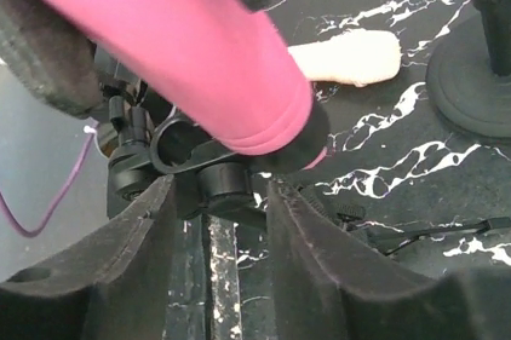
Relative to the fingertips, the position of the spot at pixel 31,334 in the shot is lower.
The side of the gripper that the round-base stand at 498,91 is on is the right.
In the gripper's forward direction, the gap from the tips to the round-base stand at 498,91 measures 168 mm.
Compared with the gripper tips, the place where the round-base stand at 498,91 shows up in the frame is higher.
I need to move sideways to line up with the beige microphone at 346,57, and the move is 104 mm to the right.
